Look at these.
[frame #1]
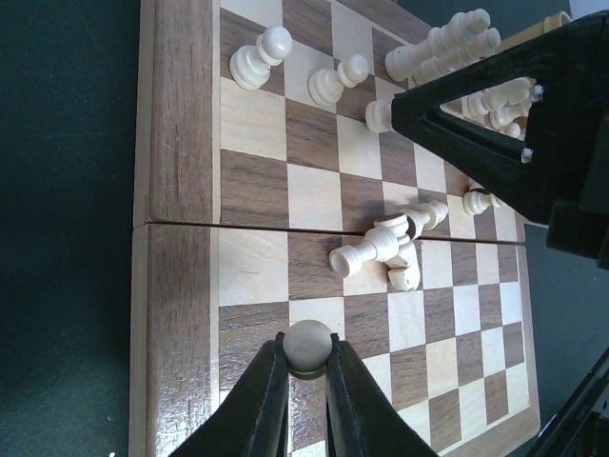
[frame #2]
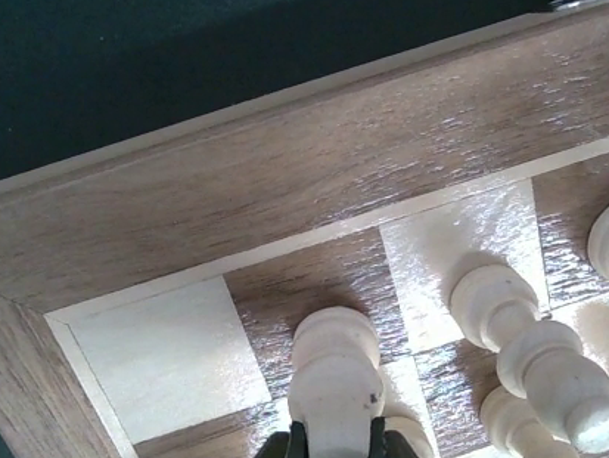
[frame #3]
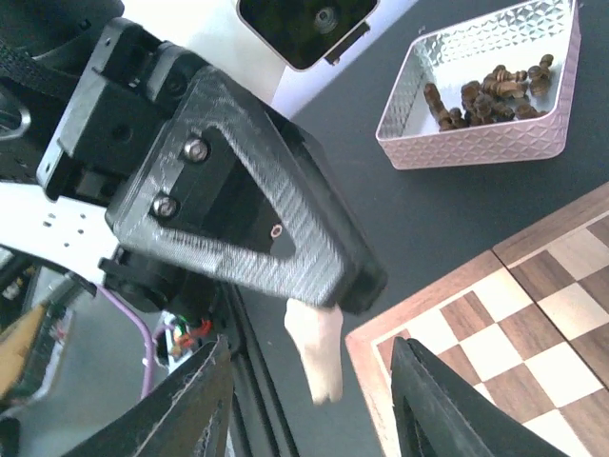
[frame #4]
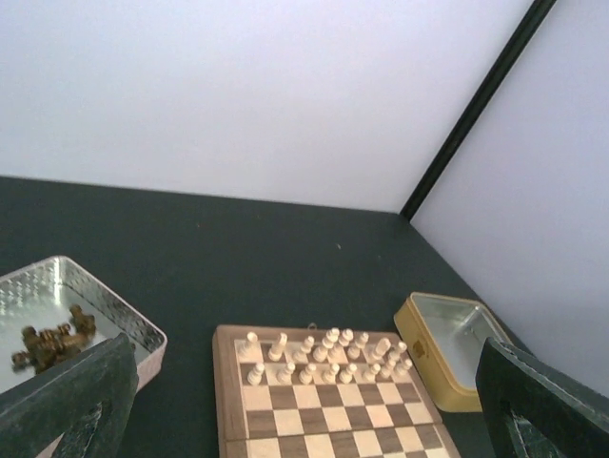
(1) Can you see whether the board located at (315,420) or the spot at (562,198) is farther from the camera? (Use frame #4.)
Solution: spot at (562,198)
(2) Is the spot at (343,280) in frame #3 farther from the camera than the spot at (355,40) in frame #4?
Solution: no
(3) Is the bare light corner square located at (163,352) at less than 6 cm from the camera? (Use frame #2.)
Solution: no
